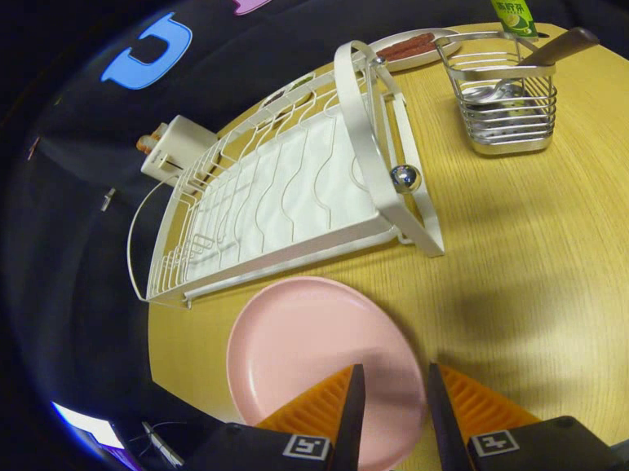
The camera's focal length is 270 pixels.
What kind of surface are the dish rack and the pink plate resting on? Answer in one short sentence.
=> They are resting on a light wood-look tabletop.
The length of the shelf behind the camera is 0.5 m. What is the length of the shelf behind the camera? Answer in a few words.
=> 0.5 m
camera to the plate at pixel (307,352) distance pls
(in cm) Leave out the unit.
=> 20.2
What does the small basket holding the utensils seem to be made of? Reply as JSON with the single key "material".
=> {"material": "metal"}
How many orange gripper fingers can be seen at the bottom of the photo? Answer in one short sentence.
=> There are two orange gripper fingers.
